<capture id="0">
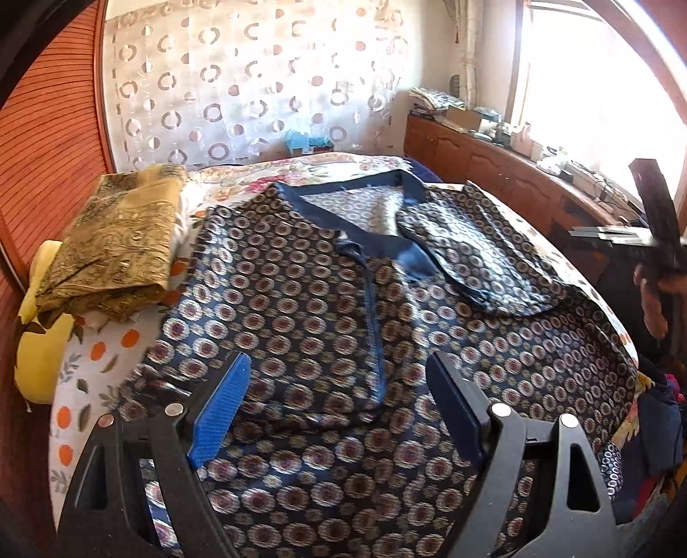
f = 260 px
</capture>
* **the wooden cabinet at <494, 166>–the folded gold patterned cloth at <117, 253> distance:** 1805 mm
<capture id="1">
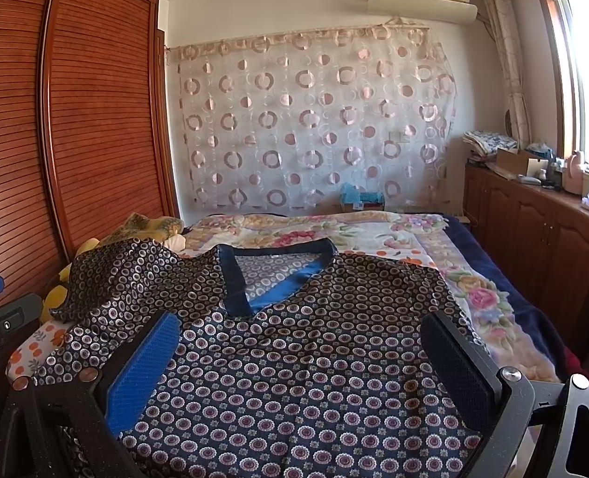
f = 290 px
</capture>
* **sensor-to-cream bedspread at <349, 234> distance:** 1393 mm
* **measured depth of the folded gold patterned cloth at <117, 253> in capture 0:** 179 mm
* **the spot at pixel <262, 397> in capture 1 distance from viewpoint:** 235 mm
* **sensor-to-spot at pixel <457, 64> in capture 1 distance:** 1820 mm
